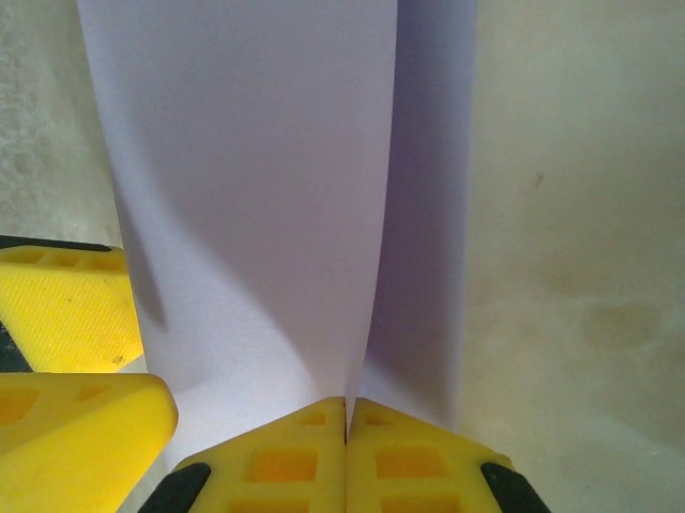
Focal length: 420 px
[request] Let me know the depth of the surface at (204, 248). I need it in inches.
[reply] 3.8 in.
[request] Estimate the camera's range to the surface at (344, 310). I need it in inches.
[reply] 3.5 in.
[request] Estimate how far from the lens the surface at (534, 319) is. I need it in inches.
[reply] 2.6 in.
